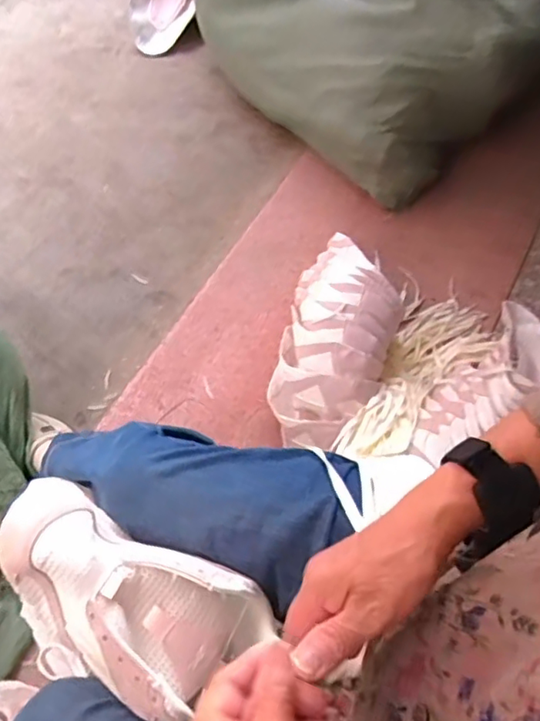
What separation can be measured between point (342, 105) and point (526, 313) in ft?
1.67

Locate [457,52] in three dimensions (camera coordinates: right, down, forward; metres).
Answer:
(0.323, -0.530, 0.966)

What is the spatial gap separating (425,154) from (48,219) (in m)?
0.77

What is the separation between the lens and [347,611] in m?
0.32

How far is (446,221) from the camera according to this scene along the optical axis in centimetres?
119.6

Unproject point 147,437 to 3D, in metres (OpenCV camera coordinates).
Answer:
(-0.112, 0.070, 0.519)

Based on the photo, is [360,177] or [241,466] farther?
[360,177]

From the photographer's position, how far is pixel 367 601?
316mm

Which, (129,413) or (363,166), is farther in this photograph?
(363,166)

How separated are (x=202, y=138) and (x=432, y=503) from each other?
3.693ft

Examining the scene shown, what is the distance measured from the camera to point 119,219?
113.5 centimetres

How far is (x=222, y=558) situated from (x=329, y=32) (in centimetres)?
93.8

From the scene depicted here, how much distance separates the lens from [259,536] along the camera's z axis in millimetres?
445

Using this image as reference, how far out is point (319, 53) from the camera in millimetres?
1025

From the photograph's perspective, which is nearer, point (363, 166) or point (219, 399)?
point (219, 399)

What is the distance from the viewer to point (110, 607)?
1.279ft

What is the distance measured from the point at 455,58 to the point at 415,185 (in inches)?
9.38

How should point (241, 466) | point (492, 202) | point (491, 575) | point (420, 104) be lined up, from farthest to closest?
1. point (492, 202)
2. point (420, 104)
3. point (241, 466)
4. point (491, 575)

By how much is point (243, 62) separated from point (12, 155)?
0.55 m

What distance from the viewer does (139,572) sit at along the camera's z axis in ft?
1.33

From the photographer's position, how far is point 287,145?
1.24 m

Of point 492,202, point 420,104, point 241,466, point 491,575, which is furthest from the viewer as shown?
point 492,202

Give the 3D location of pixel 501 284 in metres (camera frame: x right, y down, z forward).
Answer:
(0.468, -0.154, 1.162)
